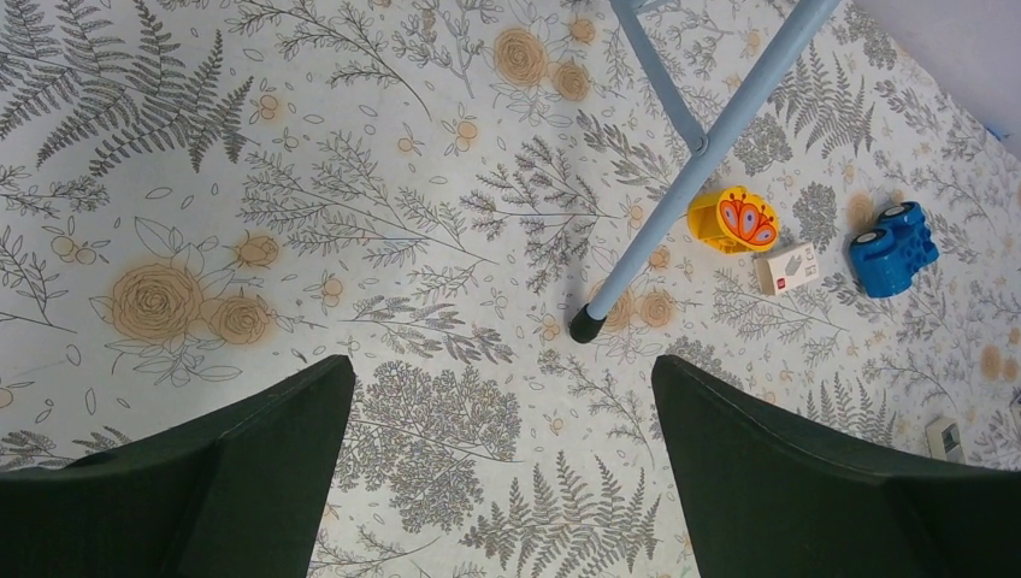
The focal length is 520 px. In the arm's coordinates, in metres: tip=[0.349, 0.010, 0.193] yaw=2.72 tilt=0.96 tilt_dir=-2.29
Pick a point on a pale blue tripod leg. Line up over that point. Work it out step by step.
Pale blue tripod leg: at (796, 35)
Where the gripper would land: (391, 332)
Gap right in the image ≈ 0.129 m
Gap up in the image ≈ 0.126 m
Image right, in the arm's axes = (cos(yaw), sin(yaw)) = (cos(2.72), sin(2.72)) = (-0.912, 0.409)
Image up, in the arm's axes = (-sin(yaw), cos(yaw)) = (-0.409, -0.912)
Move = gap right * image right + gap up * image up = 0.129 * (-0.912, 0.409) + 0.126 * (-0.409, -0.912) = (-0.169, -0.062) m
Target = tip + move = (0.349, 0.010) + (-0.169, -0.062) = (0.180, -0.052) m
Distance to move = sqrt((-0.169)^2 + (-0.062)^2) = 0.180 m
Lined up already (within 0.02 m)? 0.180 >= 0.02, so no
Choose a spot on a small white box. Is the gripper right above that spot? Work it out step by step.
Small white box: at (785, 270)
Where the gripper would land: (391, 332)
Gap right in the image ≈ 0.315 m
Gap up in the image ≈ 0.048 m
Image right, in the arm's axes = (cos(yaw), sin(yaw)) = (cos(2.72), sin(2.72)) = (-0.912, 0.409)
Image up, in the arm's axes = (-sin(yaw), cos(yaw)) = (-0.409, -0.912)
Move = gap right * image right + gap up * image up = 0.315 * (-0.912, 0.409) + 0.048 * (-0.409, -0.912) = (-0.307, 0.085) m
Target = tip + move = (0.349, 0.010) + (-0.307, 0.085) = (0.042, 0.095) m
Distance to move = sqrt((-0.307)^2 + 0.085^2) = 0.319 m
Lined up (within 0.02 m)? 0.319 >= 0.02, so no
